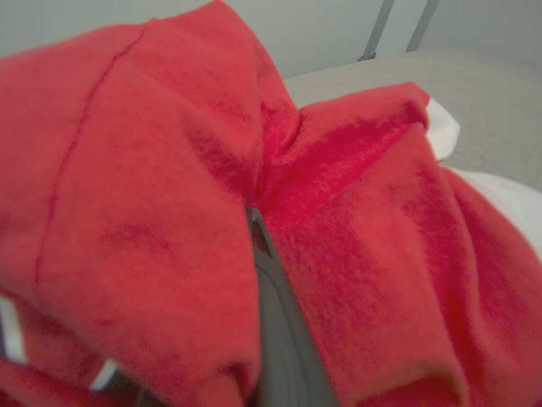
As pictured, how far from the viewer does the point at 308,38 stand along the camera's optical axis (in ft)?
2.445

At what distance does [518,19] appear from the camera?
709 mm

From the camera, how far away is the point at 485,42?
780 millimetres

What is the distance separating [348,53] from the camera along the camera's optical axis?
90.6cm

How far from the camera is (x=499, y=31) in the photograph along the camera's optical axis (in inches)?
29.46

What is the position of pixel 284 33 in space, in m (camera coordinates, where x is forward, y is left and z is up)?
(0.674, -0.032, 0.418)

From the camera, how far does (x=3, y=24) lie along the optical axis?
0.306 metres

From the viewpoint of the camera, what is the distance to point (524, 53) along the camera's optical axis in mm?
715

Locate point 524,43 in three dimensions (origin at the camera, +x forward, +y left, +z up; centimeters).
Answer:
(71.8, -64.2, 40.5)

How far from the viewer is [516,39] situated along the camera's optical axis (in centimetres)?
72.8

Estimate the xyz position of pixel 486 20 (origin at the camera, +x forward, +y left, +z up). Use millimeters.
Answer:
(758, -577, 491)

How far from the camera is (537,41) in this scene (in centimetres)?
69.9
